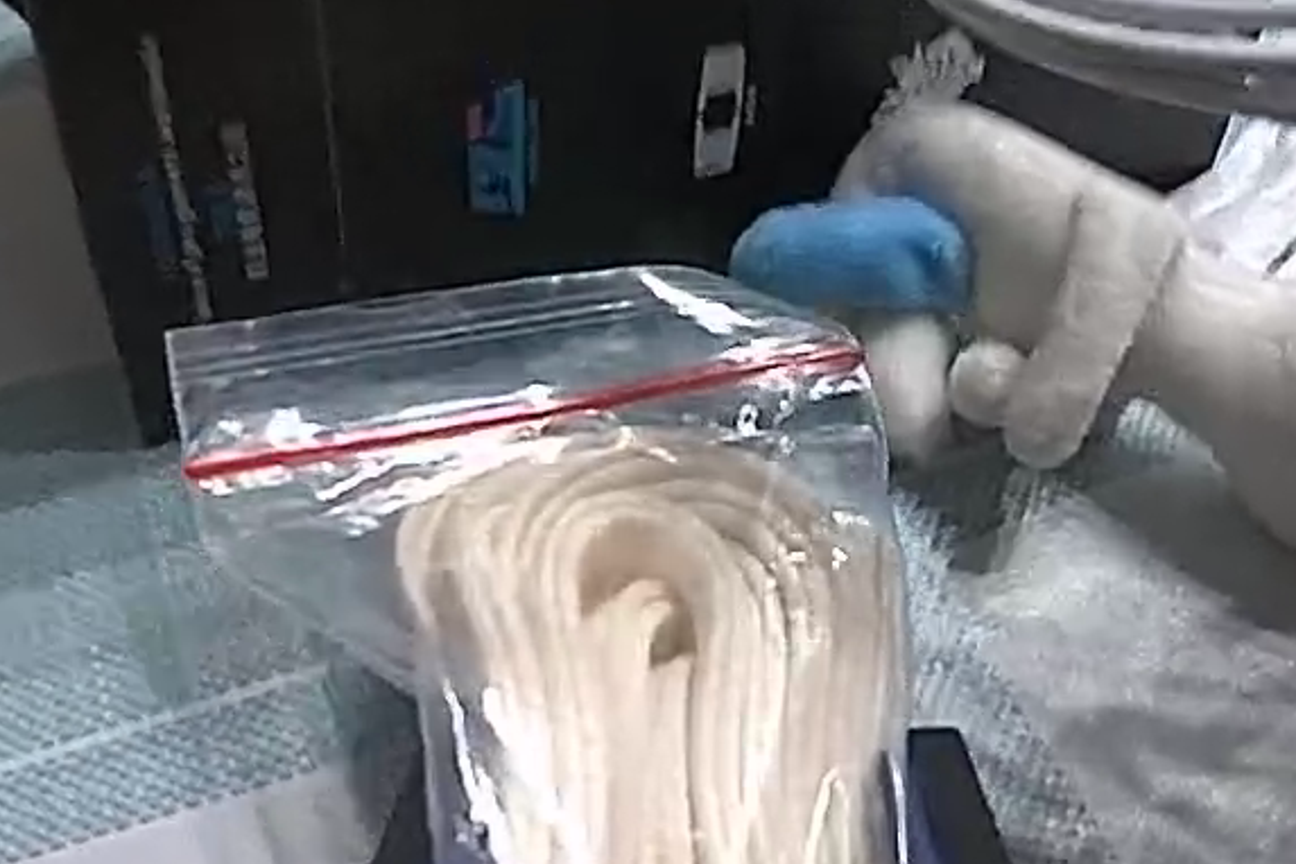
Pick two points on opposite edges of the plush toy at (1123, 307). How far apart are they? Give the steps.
Actual size ≈ 3.5 cm
Opposite edges: (1048, 466), (1170, 209)
Size in pixels = √((1170 − 1048)² + (466 − 209)²) = 284 px
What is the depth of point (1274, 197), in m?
0.221
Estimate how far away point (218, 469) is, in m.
0.133
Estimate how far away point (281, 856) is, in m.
0.137
